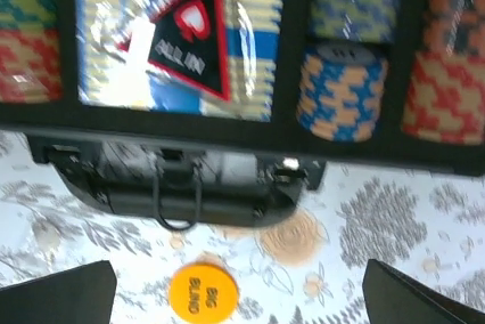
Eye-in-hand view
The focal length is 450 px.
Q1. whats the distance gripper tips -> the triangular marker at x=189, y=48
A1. around 10.5 cm

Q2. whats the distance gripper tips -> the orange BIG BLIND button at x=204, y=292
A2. around 16.7 cm

